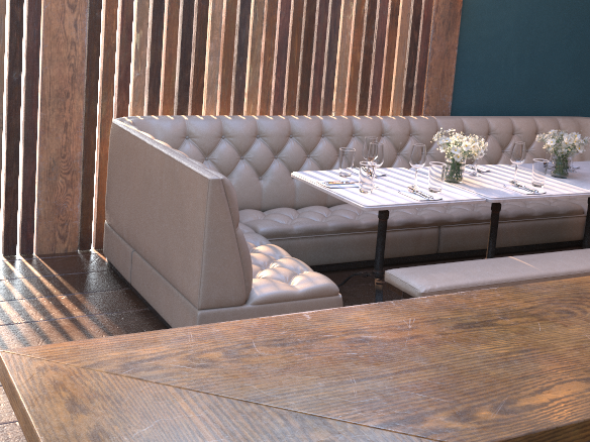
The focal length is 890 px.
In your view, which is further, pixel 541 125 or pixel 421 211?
pixel 541 125

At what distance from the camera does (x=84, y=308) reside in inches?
185

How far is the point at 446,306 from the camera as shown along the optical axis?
215cm

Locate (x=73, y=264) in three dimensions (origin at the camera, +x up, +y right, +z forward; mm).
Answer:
(-250, -1291, 5336)

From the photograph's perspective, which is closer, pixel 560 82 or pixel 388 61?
pixel 388 61

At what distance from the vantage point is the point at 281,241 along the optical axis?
17.4ft

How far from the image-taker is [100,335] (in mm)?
4372

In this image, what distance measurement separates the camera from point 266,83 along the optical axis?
586cm

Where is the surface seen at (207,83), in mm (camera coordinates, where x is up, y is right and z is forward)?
(879, -558, 5675)

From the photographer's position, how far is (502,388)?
1731 mm

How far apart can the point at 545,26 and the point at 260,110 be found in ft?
8.42

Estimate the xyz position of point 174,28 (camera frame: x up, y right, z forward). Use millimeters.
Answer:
(1188, -747, 5475)

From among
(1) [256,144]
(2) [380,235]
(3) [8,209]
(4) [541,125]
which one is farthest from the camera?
(4) [541,125]

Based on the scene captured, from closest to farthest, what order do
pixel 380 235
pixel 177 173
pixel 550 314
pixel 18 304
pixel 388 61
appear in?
pixel 550 314 < pixel 177 173 < pixel 18 304 < pixel 380 235 < pixel 388 61

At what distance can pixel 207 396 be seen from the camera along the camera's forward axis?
162 cm

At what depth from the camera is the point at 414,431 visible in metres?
1.54

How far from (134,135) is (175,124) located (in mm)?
653

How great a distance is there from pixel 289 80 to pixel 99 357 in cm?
438

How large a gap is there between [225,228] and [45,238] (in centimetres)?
186

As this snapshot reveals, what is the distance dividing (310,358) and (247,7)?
13.8ft

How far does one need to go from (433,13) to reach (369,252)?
1.92 m

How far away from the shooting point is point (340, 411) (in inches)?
62.8
